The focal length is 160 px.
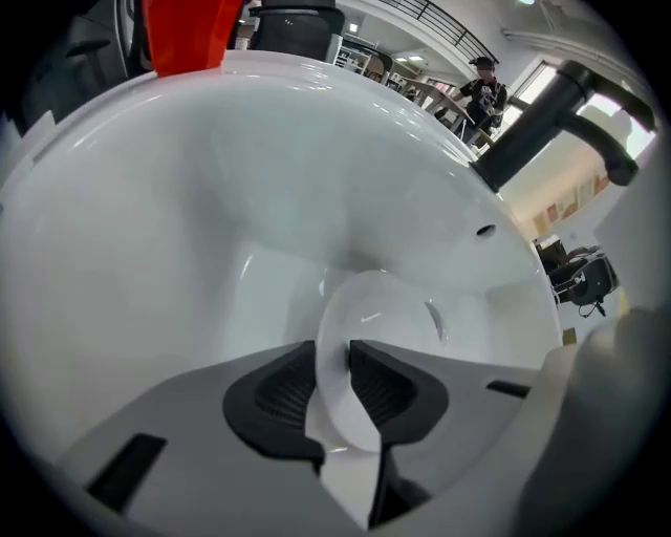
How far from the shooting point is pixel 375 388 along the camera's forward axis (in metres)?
0.071

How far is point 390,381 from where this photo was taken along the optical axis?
0.204ft

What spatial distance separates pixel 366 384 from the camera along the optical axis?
8.0 cm

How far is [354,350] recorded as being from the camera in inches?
3.51

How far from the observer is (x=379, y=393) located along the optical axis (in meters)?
0.069

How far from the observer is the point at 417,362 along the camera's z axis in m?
0.063

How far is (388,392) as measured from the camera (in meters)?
0.063

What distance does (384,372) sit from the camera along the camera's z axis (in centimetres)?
6.7

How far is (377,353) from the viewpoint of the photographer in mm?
77

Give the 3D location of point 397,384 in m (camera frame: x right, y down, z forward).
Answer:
(0.029, 0.054, 0.058)
